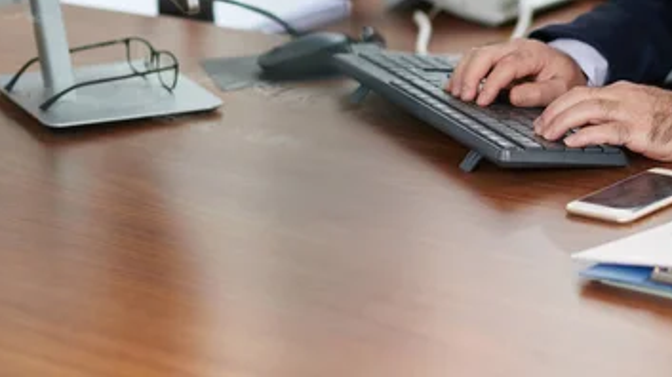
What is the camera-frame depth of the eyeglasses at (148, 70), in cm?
358.3
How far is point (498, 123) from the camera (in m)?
3.324
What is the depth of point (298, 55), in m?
3.573
